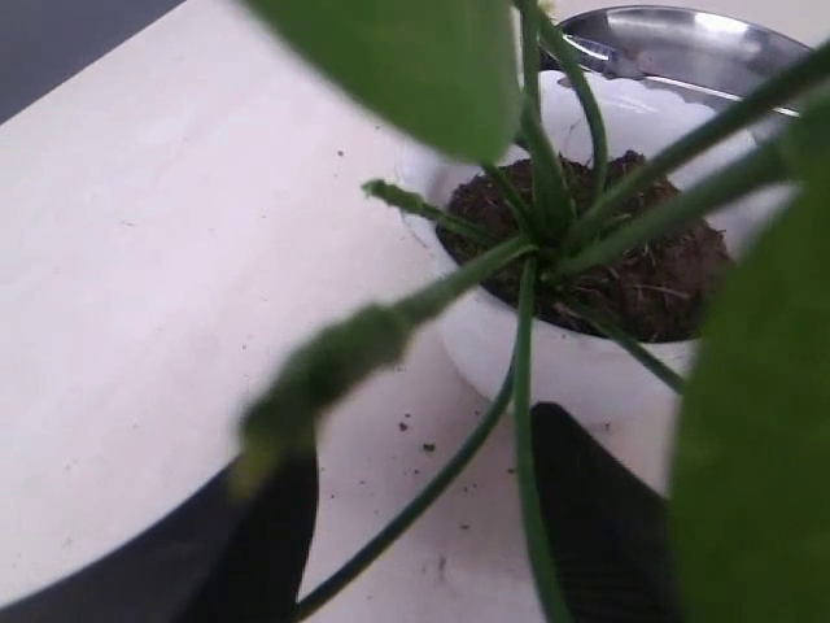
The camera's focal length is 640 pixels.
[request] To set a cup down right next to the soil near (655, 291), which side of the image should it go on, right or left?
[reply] right
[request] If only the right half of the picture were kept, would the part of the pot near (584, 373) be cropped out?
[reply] no
